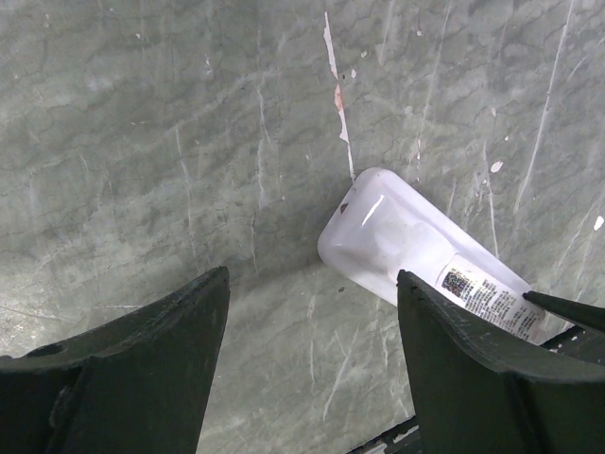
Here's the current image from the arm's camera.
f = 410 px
<question>What distance is the spot at pixel <309, 397> from the camera at?</question>
<answer>Its depth is about 20 cm.</answer>
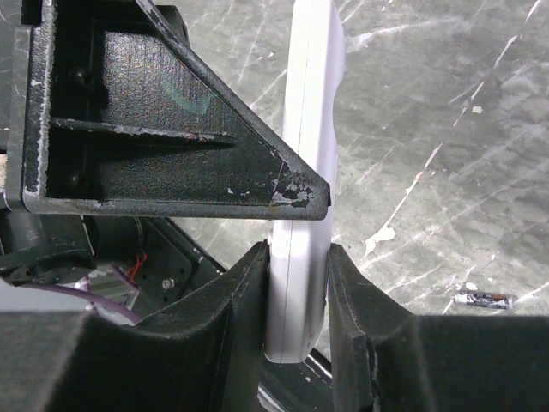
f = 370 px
<question>What distance is the spot at pixel <211, 115> from the camera at?</question>
<answer>Its depth is about 12 cm.</answer>
